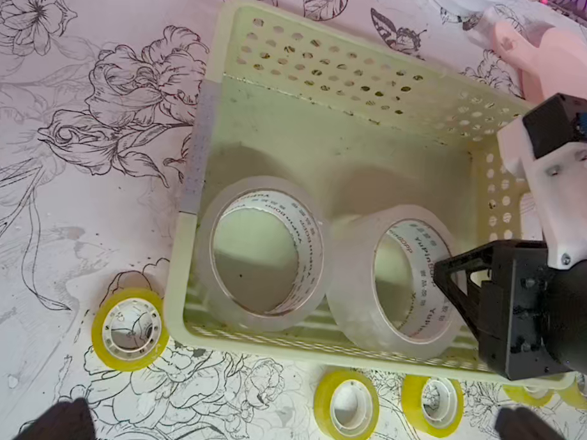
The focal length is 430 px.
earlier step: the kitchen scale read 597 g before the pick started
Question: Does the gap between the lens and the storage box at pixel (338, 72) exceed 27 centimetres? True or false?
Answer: true

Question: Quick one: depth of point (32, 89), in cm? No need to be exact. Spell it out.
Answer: thirty centimetres

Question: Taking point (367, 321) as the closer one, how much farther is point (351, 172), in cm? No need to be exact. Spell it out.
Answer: seven centimetres

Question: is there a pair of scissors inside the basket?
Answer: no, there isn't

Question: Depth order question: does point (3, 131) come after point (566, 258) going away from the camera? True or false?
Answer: true

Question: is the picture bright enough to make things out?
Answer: yes, it's well lit

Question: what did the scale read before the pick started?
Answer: 597 g

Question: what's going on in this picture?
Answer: a black robot gripper is reaching into a pale green plastic basket holding two big rolls of clear tape, with smaller yellow tape rolls lying around it on a flower-patterned surface.

